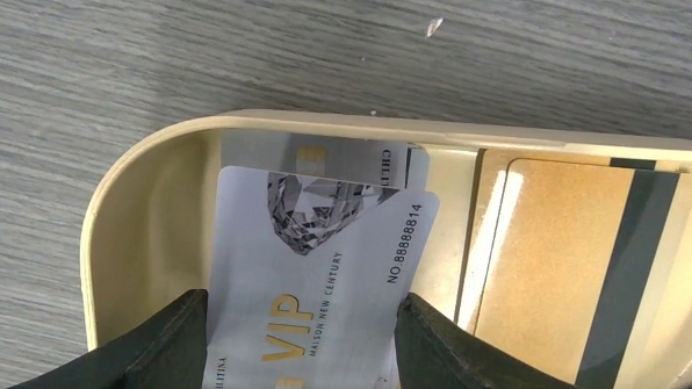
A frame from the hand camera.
Suppose the gold card seen at column 554, row 272 gets carried past the silver VIP credit card seen at column 323, row 295 to its far side. Would it go right or left across the image? left
After the wrist spins the camera half a turn around its viewing axis, where would the silver VIP credit card seen at column 323, row 295 be relative to the gold card seen at column 554, row 272: left or right? right
In photo terms, if a rope tied to the tray seen at column 127, row 201 is pulled leftwards, does the tray seen at column 127, row 201 move away from the centre or toward the centre? away from the centre
